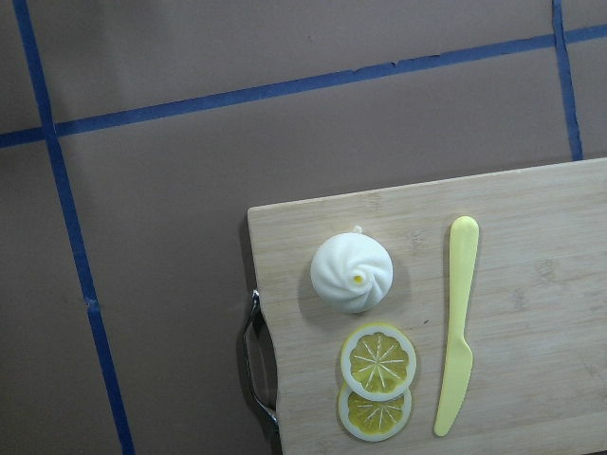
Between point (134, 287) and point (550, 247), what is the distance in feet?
1.069

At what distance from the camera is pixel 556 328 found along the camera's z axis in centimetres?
34.9

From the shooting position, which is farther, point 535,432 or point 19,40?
point 535,432

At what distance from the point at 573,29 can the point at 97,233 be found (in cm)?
40.6

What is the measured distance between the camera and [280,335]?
338 millimetres

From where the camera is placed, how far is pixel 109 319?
0.344 metres

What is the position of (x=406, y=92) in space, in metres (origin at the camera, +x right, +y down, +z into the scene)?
(0.080, -0.107, 0.344)

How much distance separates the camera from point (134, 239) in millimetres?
340

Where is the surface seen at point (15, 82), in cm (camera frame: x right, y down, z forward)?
(-21.5, -11.0, 32.8)

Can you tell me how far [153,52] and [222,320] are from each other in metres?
0.212

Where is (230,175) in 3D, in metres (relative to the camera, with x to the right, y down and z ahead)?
(-0.056, -0.042, 0.341)

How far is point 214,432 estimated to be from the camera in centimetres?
35.4

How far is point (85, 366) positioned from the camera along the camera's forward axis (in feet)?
1.131

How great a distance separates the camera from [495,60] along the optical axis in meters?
0.347

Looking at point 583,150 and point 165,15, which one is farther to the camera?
point 583,150

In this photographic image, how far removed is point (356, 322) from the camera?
1.114 feet

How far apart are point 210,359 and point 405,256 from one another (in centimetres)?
17.4

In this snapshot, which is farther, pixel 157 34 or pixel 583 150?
pixel 583 150

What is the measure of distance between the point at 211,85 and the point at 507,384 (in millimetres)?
329

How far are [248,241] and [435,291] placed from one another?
0.150m

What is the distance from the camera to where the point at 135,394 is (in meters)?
0.349
